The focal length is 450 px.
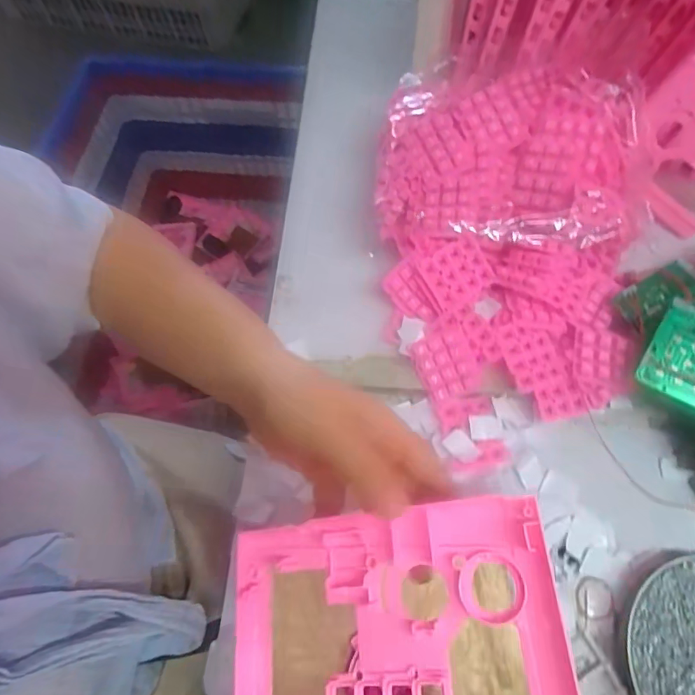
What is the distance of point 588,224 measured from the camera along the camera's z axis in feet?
1.25

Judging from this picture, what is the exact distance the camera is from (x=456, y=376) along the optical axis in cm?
38.1

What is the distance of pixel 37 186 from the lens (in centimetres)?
27.2

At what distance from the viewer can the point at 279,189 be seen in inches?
50.35

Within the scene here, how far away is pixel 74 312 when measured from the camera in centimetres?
31.4

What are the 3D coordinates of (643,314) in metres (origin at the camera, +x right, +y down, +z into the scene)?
(0.261, -0.028, 0.372)

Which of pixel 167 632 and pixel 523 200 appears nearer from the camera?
pixel 167 632

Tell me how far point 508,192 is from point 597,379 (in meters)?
0.18

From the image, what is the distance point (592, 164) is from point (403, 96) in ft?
0.64

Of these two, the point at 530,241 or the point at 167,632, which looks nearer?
the point at 167,632

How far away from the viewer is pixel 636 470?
363 mm

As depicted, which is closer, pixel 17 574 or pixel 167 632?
pixel 17 574

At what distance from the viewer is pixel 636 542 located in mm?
337

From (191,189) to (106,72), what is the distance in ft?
1.07

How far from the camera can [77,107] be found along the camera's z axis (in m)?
1.07

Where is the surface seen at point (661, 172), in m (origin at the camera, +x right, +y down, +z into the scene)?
(0.346, -0.191, 0.468)

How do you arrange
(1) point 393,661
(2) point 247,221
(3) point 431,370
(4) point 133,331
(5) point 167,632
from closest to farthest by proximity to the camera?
(1) point 393,661 < (5) point 167,632 < (4) point 133,331 < (3) point 431,370 < (2) point 247,221

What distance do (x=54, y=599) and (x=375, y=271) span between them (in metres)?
0.33

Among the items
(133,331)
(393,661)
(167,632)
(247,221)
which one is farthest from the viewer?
(247,221)

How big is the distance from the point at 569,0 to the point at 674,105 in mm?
135

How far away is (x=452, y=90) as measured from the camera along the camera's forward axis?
42.8 centimetres

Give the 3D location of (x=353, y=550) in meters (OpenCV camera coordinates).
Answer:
(0.005, 0.108, 0.236)

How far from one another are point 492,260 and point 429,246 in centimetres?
5.9
